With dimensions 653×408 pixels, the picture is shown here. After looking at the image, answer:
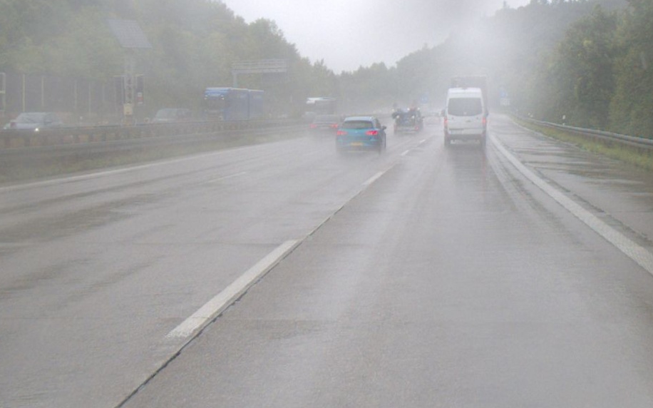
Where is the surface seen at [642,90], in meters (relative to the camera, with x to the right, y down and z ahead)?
(17.84, -6.08, 63.57)

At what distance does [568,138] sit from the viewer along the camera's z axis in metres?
58.4

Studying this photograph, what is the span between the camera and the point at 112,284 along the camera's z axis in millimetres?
10161

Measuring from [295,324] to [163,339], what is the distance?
1042 millimetres

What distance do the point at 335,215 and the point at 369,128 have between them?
2572cm

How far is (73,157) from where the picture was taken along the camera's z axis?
1291 inches

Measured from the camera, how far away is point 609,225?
1567 centimetres

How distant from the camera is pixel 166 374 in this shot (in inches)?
271

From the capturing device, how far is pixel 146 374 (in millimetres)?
6794

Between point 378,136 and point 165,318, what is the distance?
34436 millimetres

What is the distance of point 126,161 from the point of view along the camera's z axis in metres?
36.9

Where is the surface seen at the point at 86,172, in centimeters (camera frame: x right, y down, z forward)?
(-601, -79, 2988)

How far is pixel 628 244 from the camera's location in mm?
13358

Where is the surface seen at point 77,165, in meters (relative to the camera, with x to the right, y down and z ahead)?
(-6.73, -1.05, 32.23)

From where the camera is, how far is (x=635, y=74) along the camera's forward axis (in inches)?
2459
